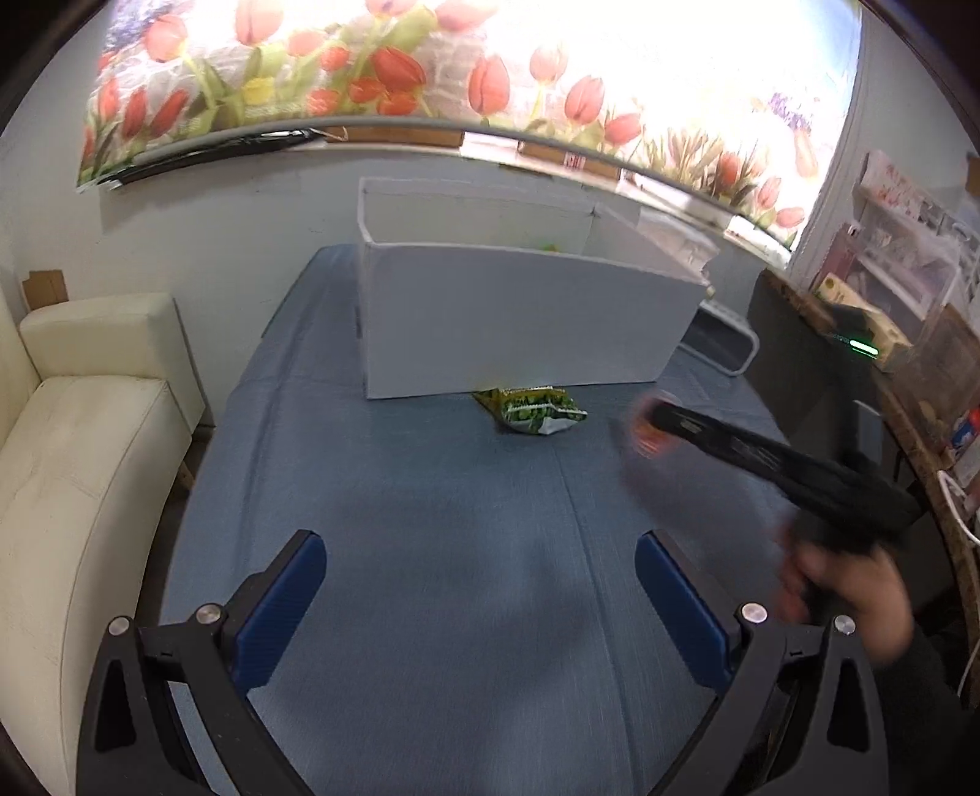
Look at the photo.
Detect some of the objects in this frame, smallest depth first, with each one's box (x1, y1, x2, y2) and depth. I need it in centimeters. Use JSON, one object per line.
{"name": "white box", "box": [358, 178, 707, 398], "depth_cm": 22.1}
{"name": "green snack bag", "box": [473, 386, 587, 435], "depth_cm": 26.1}
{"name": "brown cardboard box", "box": [326, 126, 464, 149], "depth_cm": 48.7}
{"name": "brown cardboard box", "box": [518, 142, 622, 181], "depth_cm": 62.2}

